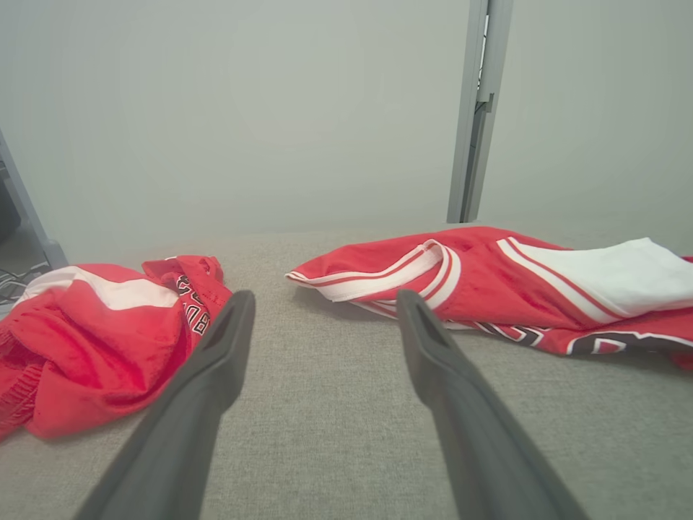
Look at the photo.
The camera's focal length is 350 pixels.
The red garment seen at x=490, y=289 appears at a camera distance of 26.4 cm.
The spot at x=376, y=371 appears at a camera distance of 24.0 cm.
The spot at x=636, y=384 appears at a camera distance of 22.2 cm.
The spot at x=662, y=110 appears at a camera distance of 69.2 cm.
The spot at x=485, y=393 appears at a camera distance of 7.1 cm.
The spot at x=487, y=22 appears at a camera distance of 64.0 cm.
